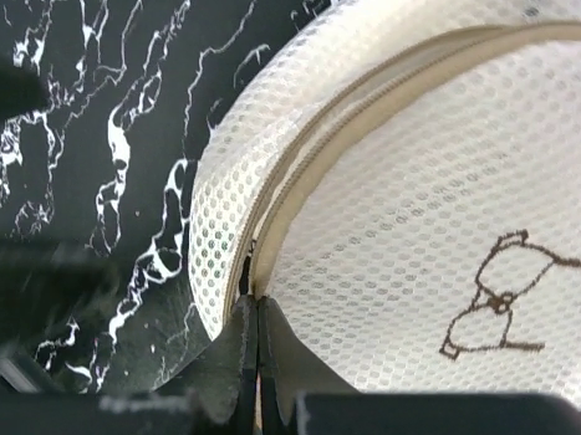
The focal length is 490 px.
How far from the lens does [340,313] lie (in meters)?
0.160

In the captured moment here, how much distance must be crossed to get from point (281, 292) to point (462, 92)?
79 mm

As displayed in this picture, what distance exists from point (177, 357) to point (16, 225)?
0.152m

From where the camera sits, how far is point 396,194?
149mm

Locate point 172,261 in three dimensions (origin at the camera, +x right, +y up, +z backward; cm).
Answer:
(-7.1, -2.6, -28.7)

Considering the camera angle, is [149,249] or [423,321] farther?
[149,249]

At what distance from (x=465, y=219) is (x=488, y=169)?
0.016m

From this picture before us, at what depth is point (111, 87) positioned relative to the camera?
11.49 inches

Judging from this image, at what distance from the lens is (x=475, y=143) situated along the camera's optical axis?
0.147 m

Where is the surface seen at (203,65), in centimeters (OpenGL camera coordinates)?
(-4.8, 8.3, -26.8)

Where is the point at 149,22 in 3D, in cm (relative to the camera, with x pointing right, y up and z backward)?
(-8.0, 11.1, -27.8)

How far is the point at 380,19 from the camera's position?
6.59 inches

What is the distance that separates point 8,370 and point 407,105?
1.185 ft

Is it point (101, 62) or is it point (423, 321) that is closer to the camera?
point (423, 321)

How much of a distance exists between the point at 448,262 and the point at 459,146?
37mm

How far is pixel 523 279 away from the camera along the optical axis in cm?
16.4

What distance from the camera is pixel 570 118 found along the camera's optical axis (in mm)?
147

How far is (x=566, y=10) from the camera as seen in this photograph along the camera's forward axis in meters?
0.167

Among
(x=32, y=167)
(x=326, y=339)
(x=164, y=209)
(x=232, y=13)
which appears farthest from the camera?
(x=32, y=167)

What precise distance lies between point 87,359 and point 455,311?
0.841 ft

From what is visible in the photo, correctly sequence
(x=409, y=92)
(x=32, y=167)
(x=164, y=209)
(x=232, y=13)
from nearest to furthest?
(x=409, y=92) < (x=232, y=13) < (x=164, y=209) < (x=32, y=167)

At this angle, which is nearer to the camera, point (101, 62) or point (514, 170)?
point (514, 170)

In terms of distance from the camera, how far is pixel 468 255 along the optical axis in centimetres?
15.8
